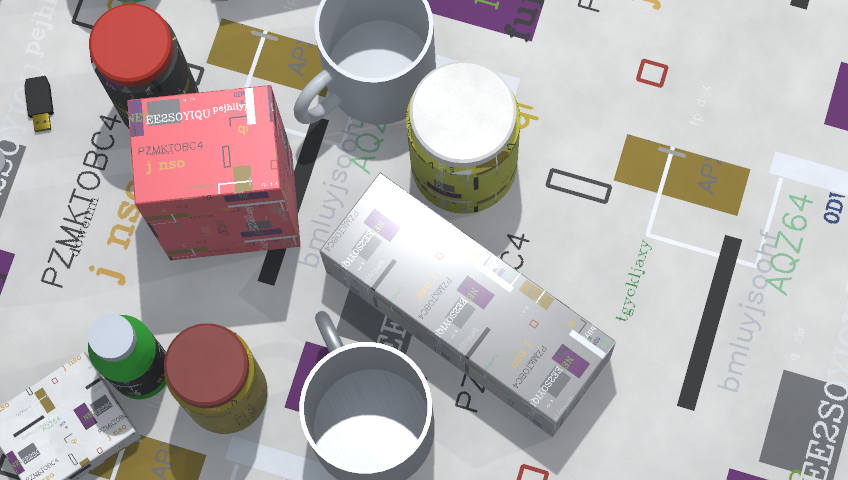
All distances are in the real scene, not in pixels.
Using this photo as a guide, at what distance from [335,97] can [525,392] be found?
0.867 ft

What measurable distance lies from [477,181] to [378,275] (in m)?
0.095

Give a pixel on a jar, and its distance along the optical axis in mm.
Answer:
(215, 378), 1372 mm

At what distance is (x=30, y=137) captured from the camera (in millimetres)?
1540

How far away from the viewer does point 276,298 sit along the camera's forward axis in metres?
1.506

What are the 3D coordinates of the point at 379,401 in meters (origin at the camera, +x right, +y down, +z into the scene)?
(-0.032, 0.115, 1.482)

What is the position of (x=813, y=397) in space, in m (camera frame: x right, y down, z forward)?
(0.278, 0.112, 1.480)

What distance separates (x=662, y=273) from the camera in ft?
4.933

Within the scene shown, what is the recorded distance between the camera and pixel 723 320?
4.902ft

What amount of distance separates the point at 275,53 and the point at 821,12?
0.408 m

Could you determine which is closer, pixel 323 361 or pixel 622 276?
pixel 323 361

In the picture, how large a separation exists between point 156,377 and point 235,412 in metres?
0.077

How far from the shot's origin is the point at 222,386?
1.371m

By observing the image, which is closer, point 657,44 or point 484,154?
point 484,154

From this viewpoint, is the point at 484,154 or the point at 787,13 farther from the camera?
the point at 787,13

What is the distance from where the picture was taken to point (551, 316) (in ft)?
4.684

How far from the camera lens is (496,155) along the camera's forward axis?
1.402 meters

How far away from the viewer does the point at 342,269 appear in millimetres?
1447
